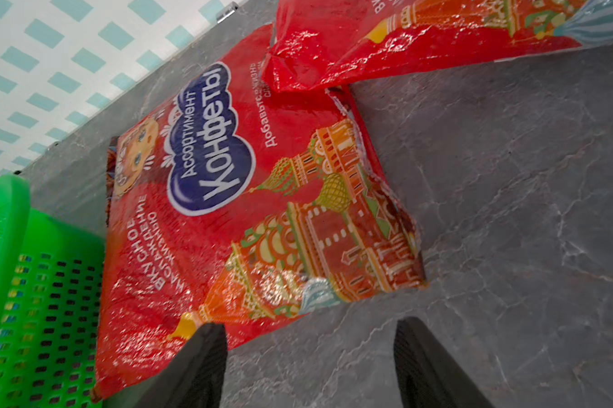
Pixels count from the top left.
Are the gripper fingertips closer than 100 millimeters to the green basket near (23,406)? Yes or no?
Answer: no
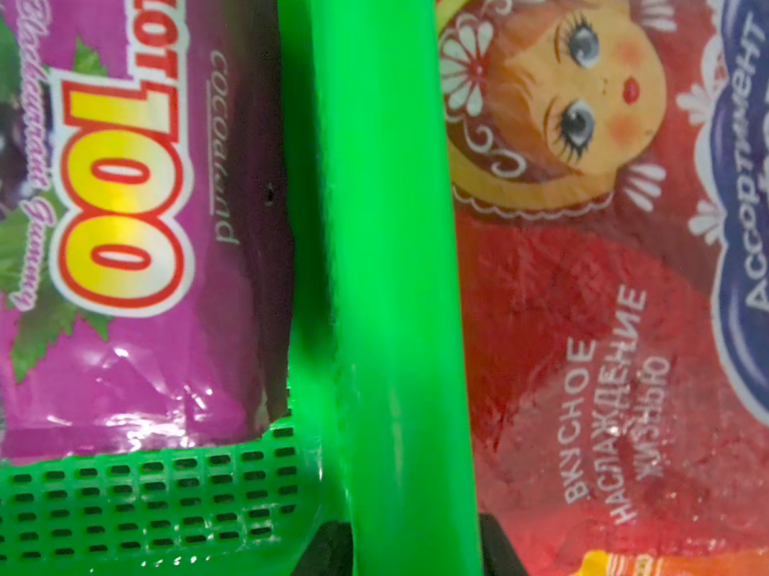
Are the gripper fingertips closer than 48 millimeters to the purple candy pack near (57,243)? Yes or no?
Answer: no
